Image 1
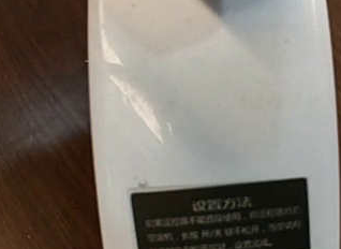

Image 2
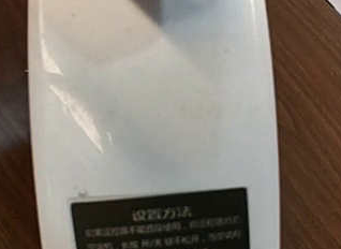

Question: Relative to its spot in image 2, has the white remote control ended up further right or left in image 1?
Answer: right

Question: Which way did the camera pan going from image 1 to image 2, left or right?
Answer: right

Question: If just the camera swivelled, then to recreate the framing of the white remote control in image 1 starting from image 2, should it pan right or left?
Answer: left

